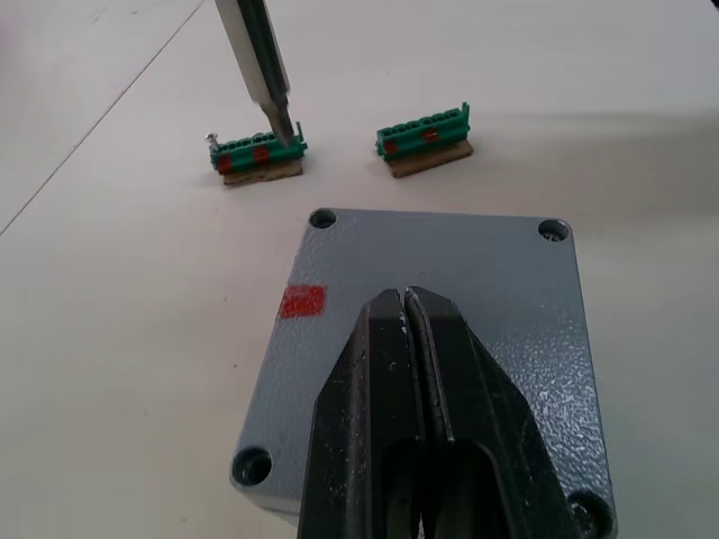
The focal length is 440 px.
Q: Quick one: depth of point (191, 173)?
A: 9.3 inches
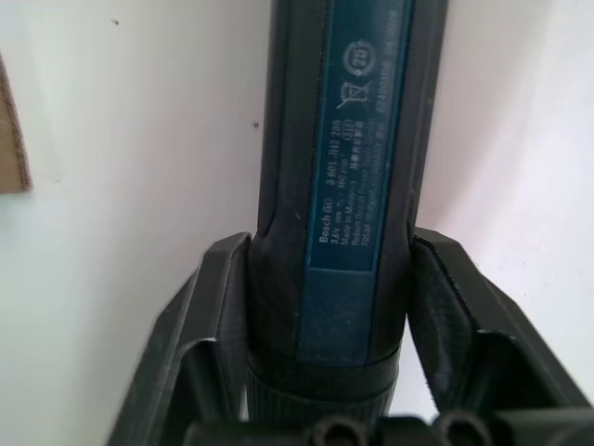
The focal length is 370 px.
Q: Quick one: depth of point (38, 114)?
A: 3.9 inches
